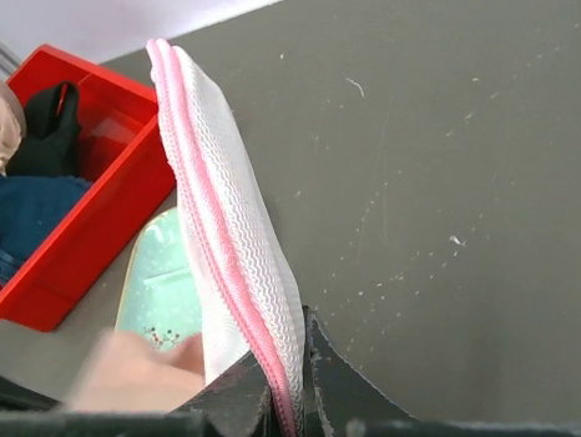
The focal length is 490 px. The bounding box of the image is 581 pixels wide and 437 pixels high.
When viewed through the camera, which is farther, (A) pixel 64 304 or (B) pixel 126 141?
(B) pixel 126 141

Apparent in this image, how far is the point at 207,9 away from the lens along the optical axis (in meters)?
0.751

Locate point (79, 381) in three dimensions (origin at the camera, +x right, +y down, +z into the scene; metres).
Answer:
(-0.205, 0.158, 0.468)

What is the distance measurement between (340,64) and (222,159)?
1.543 ft

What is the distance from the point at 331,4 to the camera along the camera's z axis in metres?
0.612

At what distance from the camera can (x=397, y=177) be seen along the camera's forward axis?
1.365ft

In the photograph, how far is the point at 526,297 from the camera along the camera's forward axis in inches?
12.22

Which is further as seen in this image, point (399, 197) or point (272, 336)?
point (399, 197)

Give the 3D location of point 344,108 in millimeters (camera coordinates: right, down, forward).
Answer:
(55, -110, 498)

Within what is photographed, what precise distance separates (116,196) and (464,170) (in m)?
0.339

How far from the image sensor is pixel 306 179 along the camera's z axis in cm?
46.9

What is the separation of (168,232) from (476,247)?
29.4 centimetres

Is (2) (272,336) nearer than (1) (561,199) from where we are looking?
Yes

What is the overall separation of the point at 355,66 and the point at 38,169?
0.375 metres

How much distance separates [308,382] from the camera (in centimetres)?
9.1

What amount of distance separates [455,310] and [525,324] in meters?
0.046

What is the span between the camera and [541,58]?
1.350 feet

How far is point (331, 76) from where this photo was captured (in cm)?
53.5

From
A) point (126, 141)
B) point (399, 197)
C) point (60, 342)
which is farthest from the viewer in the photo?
point (126, 141)

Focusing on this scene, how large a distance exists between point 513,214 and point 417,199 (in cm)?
7.6

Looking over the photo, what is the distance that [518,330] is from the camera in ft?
0.990

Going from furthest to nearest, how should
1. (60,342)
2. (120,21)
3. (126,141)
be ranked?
(120,21)
(126,141)
(60,342)

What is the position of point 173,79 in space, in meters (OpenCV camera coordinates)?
(-0.024, -0.029, 0.105)
